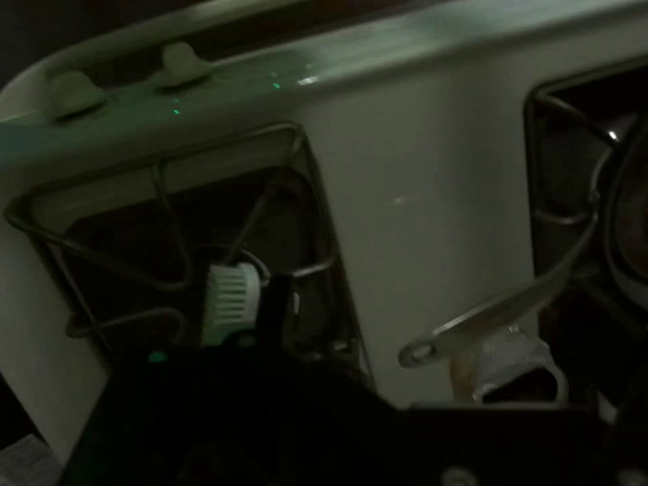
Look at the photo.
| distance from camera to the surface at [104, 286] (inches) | 15.3 |
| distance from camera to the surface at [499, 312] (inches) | 13.1 |
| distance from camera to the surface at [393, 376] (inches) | 18.9 |
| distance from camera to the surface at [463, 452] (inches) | 2.9 |
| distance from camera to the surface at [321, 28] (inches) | 19.3 |
